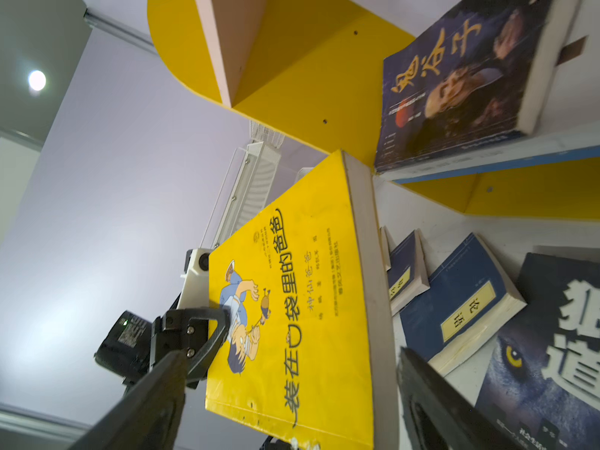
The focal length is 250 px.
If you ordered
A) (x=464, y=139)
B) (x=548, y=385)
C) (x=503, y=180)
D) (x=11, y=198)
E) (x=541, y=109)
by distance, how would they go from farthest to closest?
(x=11, y=198), (x=503, y=180), (x=548, y=385), (x=464, y=139), (x=541, y=109)

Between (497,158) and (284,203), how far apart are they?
7.13 inches

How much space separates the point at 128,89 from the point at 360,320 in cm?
88.9

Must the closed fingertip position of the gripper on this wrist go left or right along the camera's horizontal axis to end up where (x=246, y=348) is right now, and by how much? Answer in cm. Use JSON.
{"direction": "left", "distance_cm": 3.9}

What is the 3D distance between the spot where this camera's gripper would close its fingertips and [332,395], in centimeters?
5.9

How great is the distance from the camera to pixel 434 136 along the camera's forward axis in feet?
0.838

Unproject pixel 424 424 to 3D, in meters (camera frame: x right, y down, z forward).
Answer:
(0.039, 0.058, 0.082)

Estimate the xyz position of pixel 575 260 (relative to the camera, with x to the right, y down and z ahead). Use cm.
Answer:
(26.6, 3.2, 25.8)

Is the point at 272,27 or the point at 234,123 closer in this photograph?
the point at 272,27

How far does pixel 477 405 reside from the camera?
1.001 feet

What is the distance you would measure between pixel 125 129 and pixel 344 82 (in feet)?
2.202

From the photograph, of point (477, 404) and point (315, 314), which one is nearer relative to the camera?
point (315, 314)

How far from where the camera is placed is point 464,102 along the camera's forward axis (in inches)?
8.93

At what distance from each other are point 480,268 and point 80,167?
0.947 meters

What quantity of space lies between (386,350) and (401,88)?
317mm

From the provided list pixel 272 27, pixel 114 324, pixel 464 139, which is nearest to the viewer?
pixel 464 139

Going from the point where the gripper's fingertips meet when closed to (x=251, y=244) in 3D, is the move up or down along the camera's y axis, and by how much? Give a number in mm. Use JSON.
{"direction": "up", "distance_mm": 32}

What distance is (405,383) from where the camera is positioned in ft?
0.298

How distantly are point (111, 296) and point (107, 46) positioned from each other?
0.676 meters

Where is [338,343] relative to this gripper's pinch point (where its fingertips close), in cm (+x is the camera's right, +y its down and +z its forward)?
(2.6, 1.1, 4.3)

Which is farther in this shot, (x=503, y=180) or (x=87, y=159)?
(x=87, y=159)

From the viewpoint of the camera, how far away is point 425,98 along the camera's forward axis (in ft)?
0.939

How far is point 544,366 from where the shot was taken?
0.851ft

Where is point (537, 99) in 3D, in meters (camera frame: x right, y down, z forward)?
(0.157, -0.078, 0.173)

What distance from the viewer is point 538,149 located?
7.31 inches

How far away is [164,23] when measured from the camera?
30.8 cm

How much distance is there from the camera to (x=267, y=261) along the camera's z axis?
203 mm
